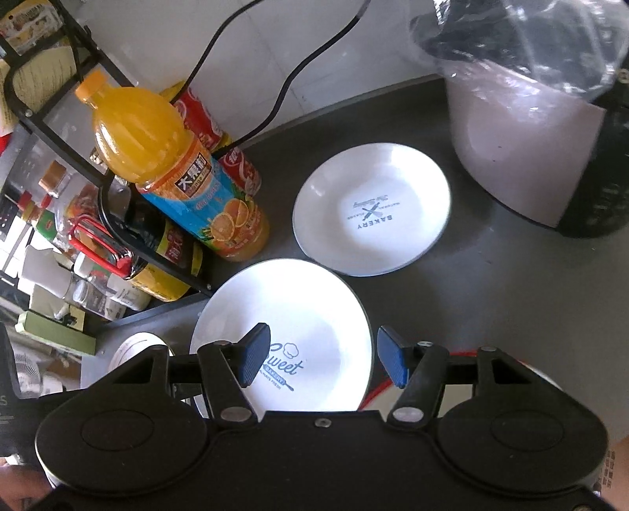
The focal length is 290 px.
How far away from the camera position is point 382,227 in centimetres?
31.3

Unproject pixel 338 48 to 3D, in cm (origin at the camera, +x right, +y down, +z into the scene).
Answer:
(2.0, -27.2, 30.3)

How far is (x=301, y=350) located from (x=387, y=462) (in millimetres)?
249

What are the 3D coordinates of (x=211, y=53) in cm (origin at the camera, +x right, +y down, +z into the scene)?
(-13.9, -25.8, 27.7)

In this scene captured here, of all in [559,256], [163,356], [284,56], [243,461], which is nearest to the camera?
[243,461]

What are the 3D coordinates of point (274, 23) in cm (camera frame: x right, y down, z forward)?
(-5.8, -28.2, 26.0)

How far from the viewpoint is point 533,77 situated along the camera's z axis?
0.361ft

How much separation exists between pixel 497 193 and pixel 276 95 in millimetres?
305

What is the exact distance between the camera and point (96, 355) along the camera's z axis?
1.368 feet

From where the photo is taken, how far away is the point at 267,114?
377mm

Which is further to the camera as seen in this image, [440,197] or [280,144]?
[280,144]

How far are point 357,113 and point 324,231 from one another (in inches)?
7.57

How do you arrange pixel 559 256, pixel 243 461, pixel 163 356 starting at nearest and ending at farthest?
pixel 243 461 → pixel 163 356 → pixel 559 256

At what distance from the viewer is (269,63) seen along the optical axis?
30.8 cm

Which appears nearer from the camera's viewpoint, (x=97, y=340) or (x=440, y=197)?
(x=440, y=197)

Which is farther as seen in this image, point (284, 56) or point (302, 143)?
point (302, 143)

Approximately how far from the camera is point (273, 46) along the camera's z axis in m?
0.288

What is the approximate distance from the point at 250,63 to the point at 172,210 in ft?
0.700

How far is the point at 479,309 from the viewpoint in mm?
244

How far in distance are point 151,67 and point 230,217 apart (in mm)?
239

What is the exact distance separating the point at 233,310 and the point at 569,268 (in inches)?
14.59

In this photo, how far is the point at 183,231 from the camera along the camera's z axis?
338mm

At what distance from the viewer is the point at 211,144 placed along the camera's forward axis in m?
0.340
